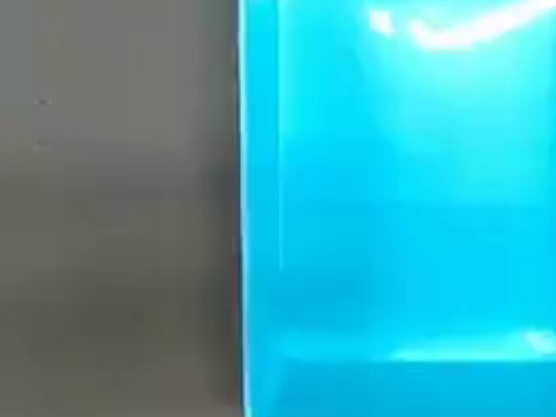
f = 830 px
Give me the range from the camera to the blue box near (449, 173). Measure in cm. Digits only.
57.8
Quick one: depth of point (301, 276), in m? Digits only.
0.603
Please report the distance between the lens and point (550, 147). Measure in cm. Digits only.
56.6
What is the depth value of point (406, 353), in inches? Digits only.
23.7
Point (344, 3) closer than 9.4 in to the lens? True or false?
false
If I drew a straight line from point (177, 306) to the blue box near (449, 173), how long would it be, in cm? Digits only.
21.7
